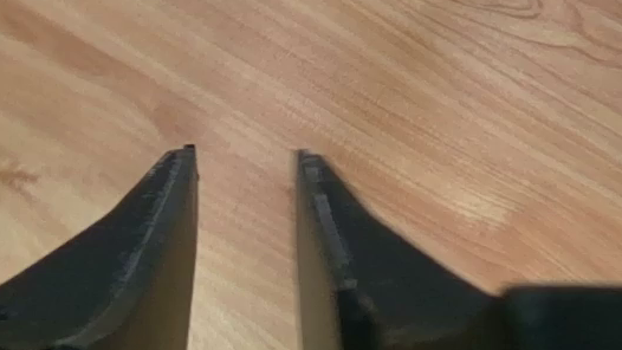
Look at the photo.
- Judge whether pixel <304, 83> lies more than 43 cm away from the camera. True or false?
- false
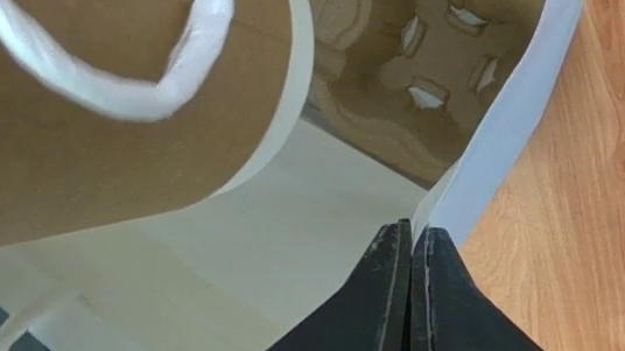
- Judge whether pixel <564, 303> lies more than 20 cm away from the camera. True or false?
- true
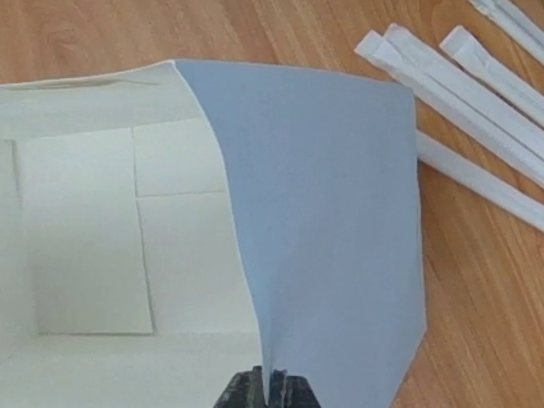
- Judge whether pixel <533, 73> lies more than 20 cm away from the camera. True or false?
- true
